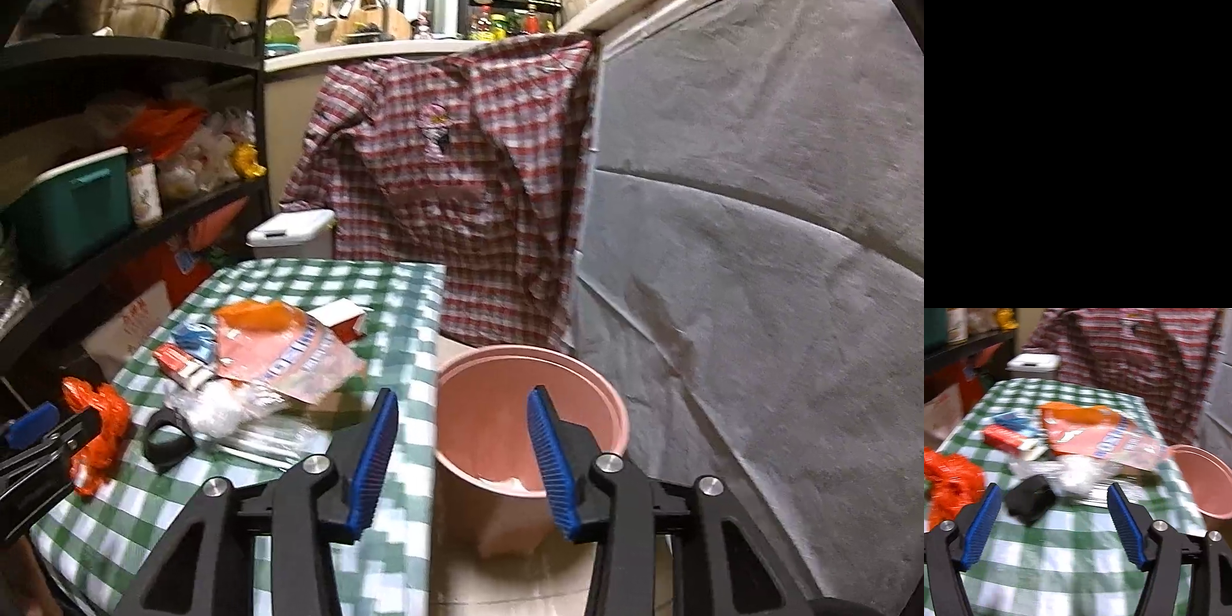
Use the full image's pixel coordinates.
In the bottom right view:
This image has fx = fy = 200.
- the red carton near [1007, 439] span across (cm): 4
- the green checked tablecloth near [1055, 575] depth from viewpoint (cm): 18
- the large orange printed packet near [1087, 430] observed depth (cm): 37
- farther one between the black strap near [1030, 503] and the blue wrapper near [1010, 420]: blue wrapper
